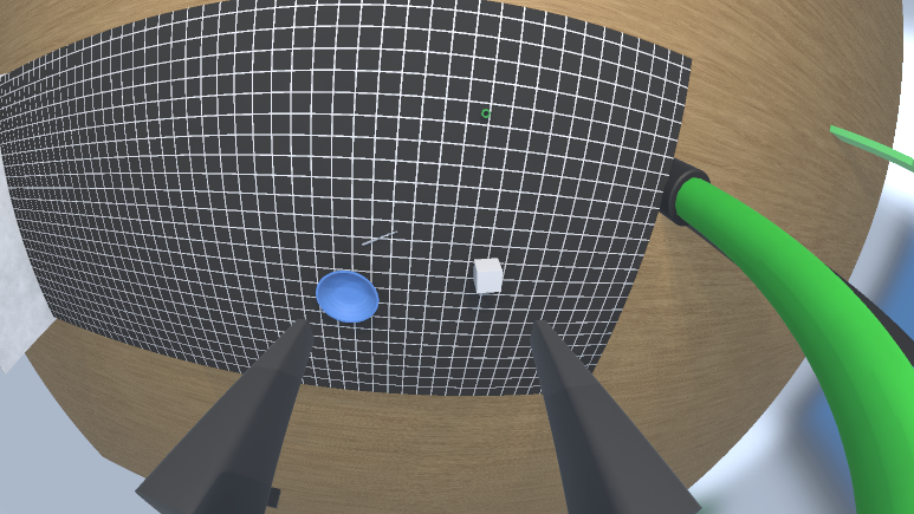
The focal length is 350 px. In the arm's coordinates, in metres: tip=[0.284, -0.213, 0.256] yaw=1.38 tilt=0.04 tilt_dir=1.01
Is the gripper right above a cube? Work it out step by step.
Cube: pixel (487, 275)
Spot straight below the gripper: (421, 161)
Gap right in the image ≈ 0.082 m
Gap up in the image ≈ -0.140 m
Image right, in the arm's axes = (cos(yaw), sin(yaw)) = (cos(1.38), sin(1.38)) = (0.190, 0.982)
Image up, in the arm's axes = (-sin(yaw), cos(yaw)) = (-0.982, 0.190)
Move = gap right × image right + gap up × image up = 0.082 × (0.190, 0.982) + (-0.140) × (-0.982, 0.190) = (0.153, 0.054) m
New position = tip + move = (0.284, -0.213) + (0.153, 0.054) = (0.437, -0.159) m
Length of the move = √(0.153² + 0.054²) = 0.162 m
Lined up (within 0.02 m)? 0.162 ≥ 0.02, so no
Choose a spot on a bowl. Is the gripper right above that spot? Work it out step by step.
Bowl: pixel (347, 297)
Spot straight below the gripper: (421, 161)
Gap right in the image ≈ -0.108 m
Gap up in the image ≈ -0.190 m
Image right, in the arm's axes = (cos(yaw), sin(yaw)) = (cos(1.38), sin(1.38)) = (0.190, 0.982)
Image up, in the arm's axes = (-sin(yaw), cos(yaw)) = (-0.982, 0.190)
Move = gap right × image right + gap up × image up = -0.108 × (0.190, 0.982) + (-0.190) × (-0.982, 0.190) = (0.166, -0.142) m
New position = tip + move = (0.284, -0.213) + (0.166, -0.142) = (0.450, -0.355) m
Length of the move = √(0.166² + (-0.142)²) = 0.218 m
Lined up (within 0.02 m)? 0.218 ≥ 0.02, so no
